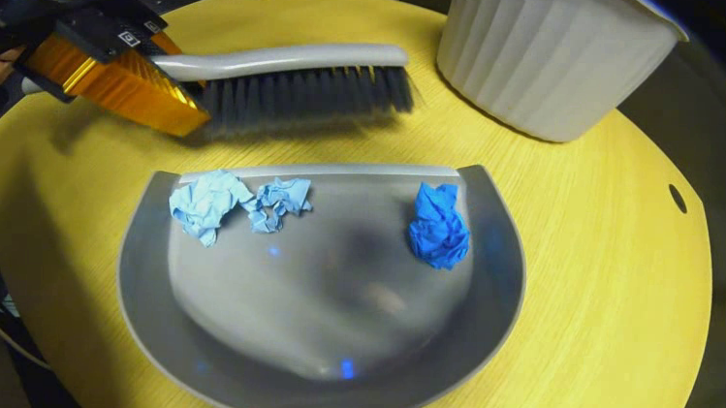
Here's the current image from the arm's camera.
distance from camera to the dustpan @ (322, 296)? Approximately 0.161 m.
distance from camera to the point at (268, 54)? Approximately 0.169 m.
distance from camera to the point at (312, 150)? Approximately 0.247 m.
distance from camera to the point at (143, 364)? Approximately 0.148 m.
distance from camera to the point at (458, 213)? Approximately 0.187 m.
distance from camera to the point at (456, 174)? Approximately 0.194 m.
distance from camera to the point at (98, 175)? Approximately 0.219 m.
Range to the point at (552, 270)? Approximately 0.211 m.
